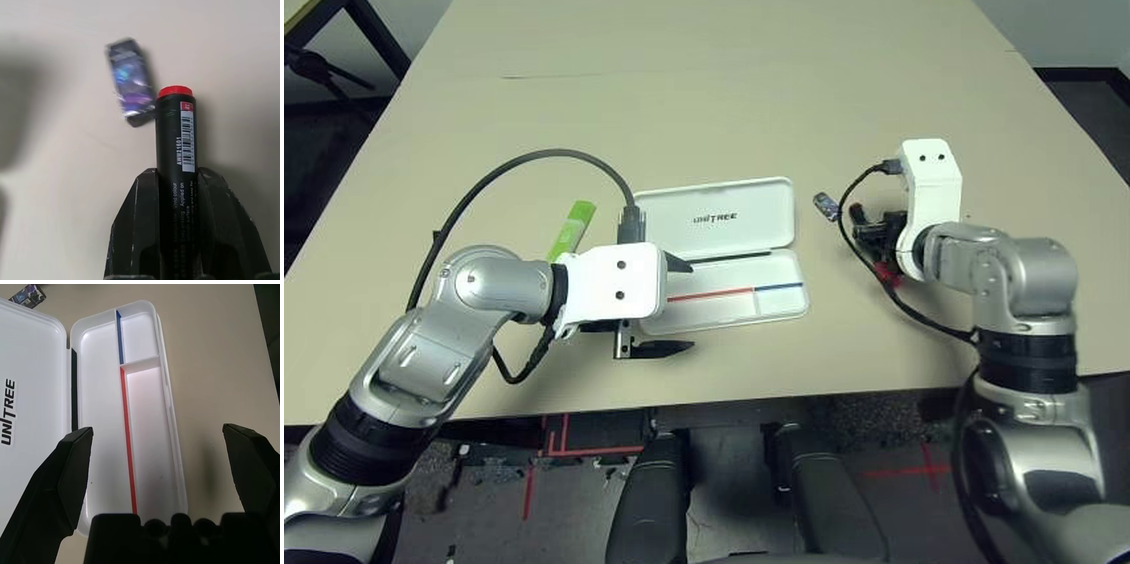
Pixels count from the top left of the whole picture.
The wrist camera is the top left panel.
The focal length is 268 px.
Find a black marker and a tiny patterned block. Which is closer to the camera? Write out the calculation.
Black marker: at (177, 155), depth ≈ 11.5 cm
Tiny patterned block: at (129, 85), depth ≈ 13.5 cm
Depths: 11.5 < 13.5
Closer to the camera: black marker
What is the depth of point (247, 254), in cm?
7.5
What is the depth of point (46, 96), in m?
0.149
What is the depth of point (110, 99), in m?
0.145
